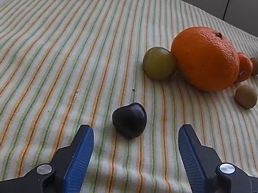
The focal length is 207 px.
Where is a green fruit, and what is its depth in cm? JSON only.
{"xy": [160, 63], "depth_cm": 18.5}
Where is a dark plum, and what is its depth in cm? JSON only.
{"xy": [130, 120], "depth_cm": 13.5}
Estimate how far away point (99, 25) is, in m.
0.23
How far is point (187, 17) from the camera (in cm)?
32.2
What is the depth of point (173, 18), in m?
0.30
